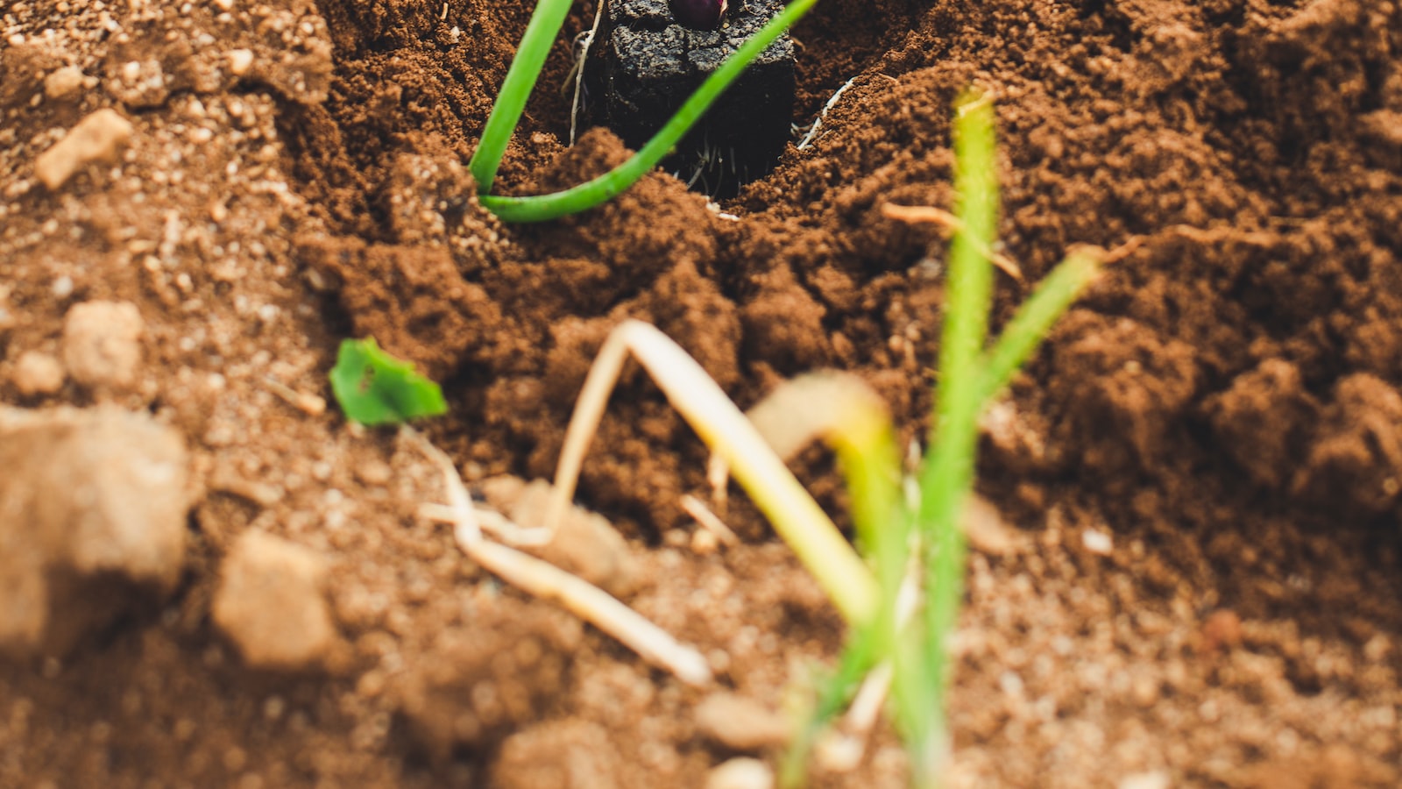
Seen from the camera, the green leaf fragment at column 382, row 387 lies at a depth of 26.3 centimeters.
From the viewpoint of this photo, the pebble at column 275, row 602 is 23.1 centimeters away.
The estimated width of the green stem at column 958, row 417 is 0.6 centimeters.
